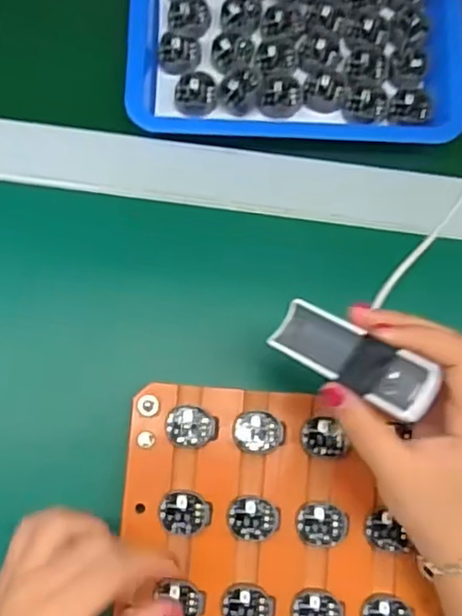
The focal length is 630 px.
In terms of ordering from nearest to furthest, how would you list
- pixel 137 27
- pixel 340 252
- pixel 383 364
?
pixel 383 364 → pixel 137 27 → pixel 340 252

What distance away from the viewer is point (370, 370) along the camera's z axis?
0.972ft

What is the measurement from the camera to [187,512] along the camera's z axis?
357 mm

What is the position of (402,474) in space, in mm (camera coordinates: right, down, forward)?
(84, 83, 312)

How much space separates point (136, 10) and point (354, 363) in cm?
27.9

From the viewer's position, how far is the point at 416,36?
456mm

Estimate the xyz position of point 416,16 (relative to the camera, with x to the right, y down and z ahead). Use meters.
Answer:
(0.124, -0.195, 0.459)

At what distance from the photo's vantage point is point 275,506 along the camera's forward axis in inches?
14.26

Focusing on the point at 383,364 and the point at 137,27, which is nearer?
the point at 383,364

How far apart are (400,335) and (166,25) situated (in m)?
0.284

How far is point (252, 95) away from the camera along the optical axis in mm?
430

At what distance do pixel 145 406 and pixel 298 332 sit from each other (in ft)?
0.339

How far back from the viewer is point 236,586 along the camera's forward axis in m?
0.350

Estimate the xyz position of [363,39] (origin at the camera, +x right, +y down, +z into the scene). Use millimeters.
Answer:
(88, -178, 451)

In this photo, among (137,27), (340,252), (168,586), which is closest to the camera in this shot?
(168,586)

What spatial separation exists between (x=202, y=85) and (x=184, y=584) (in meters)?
0.314

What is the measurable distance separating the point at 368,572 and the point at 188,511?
0.110 meters

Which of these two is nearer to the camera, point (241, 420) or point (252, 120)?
point (241, 420)

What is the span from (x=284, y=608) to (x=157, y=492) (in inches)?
3.87

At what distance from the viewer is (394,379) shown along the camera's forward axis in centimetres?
30.0

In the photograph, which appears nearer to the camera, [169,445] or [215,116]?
[169,445]

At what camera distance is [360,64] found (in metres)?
0.447

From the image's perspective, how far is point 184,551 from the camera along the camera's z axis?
0.355 meters
